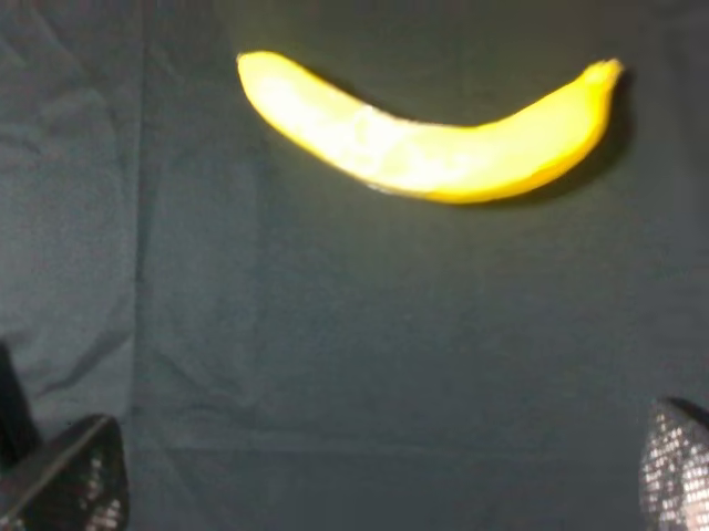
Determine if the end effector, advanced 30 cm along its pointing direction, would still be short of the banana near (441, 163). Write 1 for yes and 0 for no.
0

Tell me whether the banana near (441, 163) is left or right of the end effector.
Right

